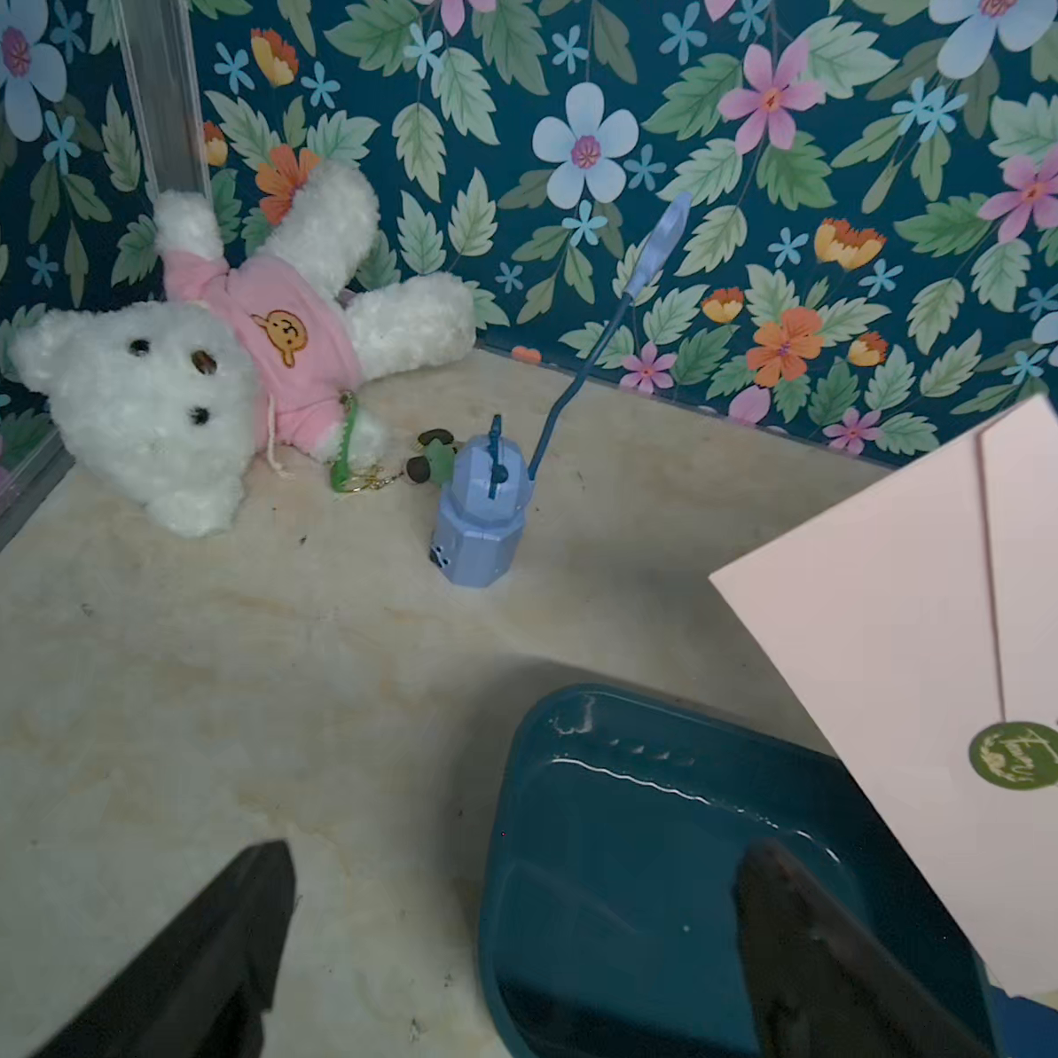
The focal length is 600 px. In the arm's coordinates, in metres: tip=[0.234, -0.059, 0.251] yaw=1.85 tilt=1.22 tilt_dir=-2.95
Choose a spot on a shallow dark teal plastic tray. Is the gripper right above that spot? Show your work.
Shallow dark teal plastic tray: at (642, 792)
Going straight down, the gripper lands at: (395, 1028)
Gap right in the image ≈ 0.133 m
Gap up in the image ≈ 0.109 m
Image right, in the arm's axes = (cos(yaw), sin(yaw)) = (cos(1.85), sin(1.85)) = (-0.276, 0.961)
Image up, in the arm's axes = (-sin(yaw), cos(yaw)) = (-0.961, -0.276)
Move = gap right · image right + gap up · image up = 0.133 · (-0.276, 0.961) + 0.109 · (-0.961, -0.276) = (-0.141, 0.098) m
Target = tip + move = (0.234, -0.059) + (-0.141, 0.098) = (0.093, 0.039) m
Length of the move = √((-0.141)² + 0.098²) = 0.172 m
Lined up (within 0.02 m)? 0.172 ≥ 0.02, so no
